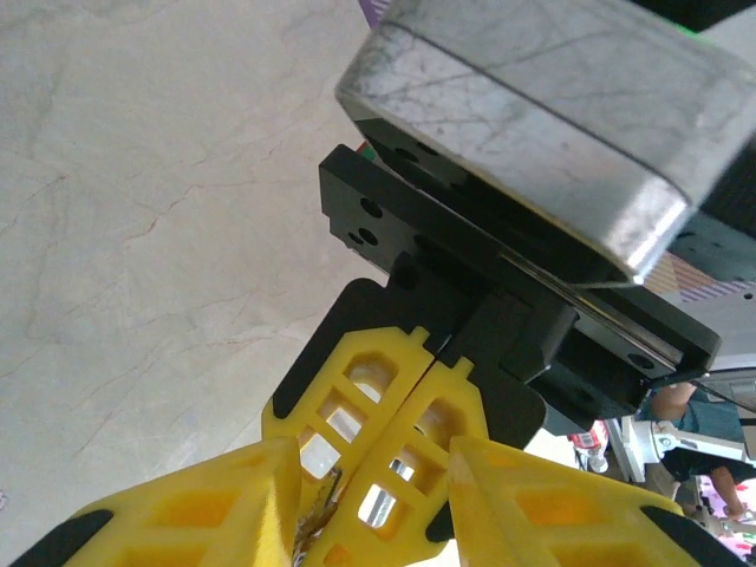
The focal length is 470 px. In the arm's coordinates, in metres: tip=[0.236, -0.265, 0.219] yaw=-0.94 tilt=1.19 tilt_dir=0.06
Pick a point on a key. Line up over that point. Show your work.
Key: pixel (315, 512)
Spot straight below the gripper: (332, 463)
Error right in the picture ~ 0.004 m
Error up in the picture ~ -0.009 m
Picture right, in the arm's axes = (cos(yaw), sin(yaw)) = (cos(-0.94), sin(-0.94)) = (0.590, -0.808)
Picture up, in the arm's axes = (-sin(yaw), cos(yaw)) = (0.808, 0.590)
Move = error right * picture right + error up * picture up = 0.004 * (0.590, -0.808) + (-0.009) * (0.808, 0.590) = (-0.005, -0.009) m
Goal = tip + move = (0.236, -0.265) + (-0.005, -0.009) = (0.231, -0.274) m
Distance to move = sqrt((-0.005)**2 + (-0.009)**2) = 0.010 m
Lined up to begin with (within 0.02 m)? 0.010 < 0.02, so yes
